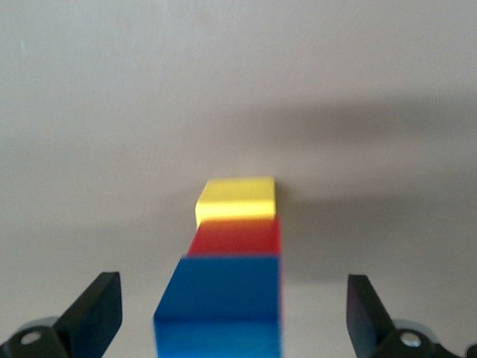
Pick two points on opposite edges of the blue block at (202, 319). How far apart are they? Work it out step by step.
Real size ≈ 4.7 cm
Edge pixels: (154, 319), (279, 319)
Size in pixels = 279 - 154 = 125 px
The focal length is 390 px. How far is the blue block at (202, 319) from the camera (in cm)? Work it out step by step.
Depth = focal length × real size / size in pixels = 390 × 4.7 / 125 = 14.7 cm
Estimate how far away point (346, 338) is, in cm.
31.9
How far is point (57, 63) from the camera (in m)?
0.270
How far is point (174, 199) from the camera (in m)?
0.292
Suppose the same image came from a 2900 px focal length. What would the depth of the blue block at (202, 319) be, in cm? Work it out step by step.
Depth = focal length × real size / size in pixels = 2900 × 4.7 / 125 = 109.0 cm
